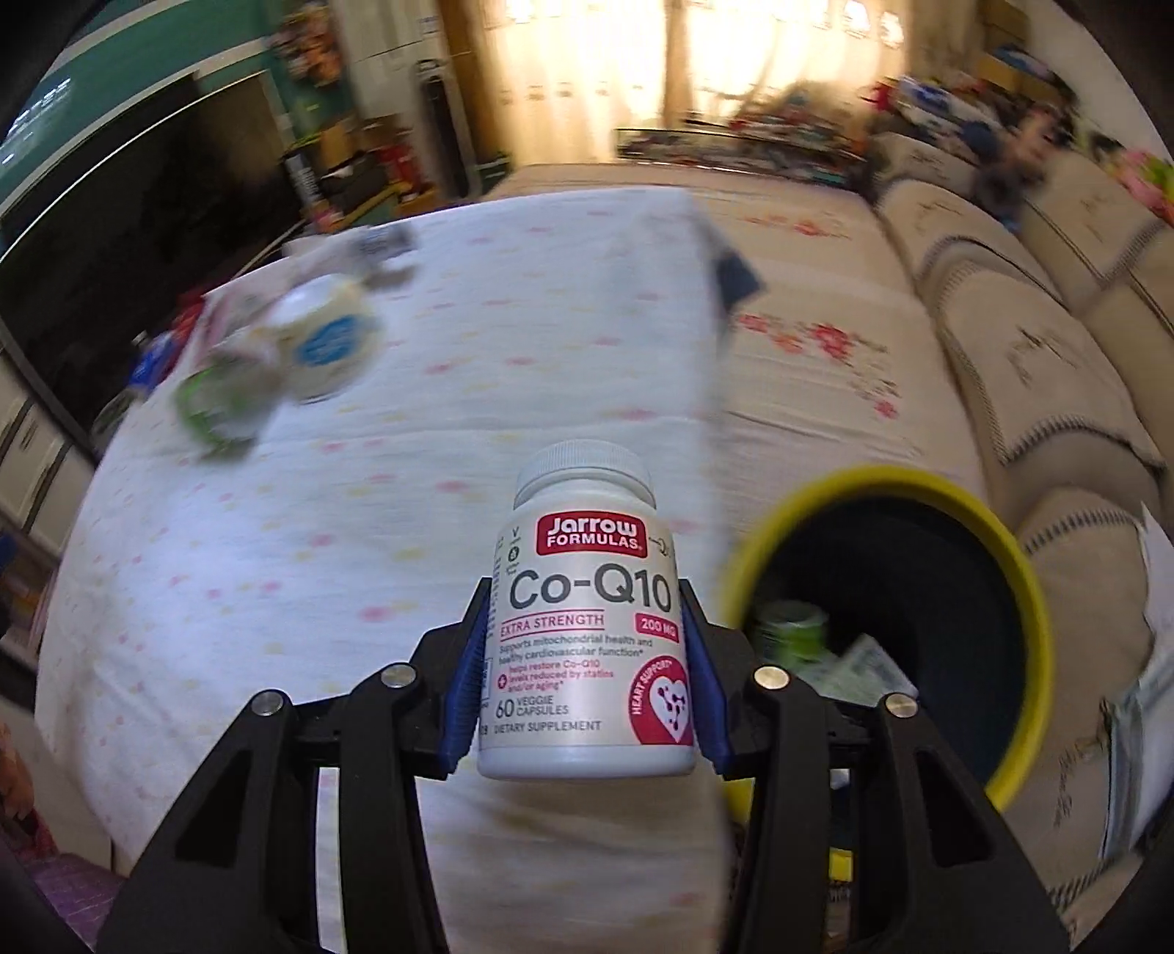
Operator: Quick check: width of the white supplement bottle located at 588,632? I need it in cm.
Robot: about 4.1 cm
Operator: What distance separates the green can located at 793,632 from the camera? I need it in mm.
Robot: about 294 mm
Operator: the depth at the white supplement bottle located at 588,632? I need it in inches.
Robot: about 3.3 in
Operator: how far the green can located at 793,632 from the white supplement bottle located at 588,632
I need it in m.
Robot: about 0.275 m
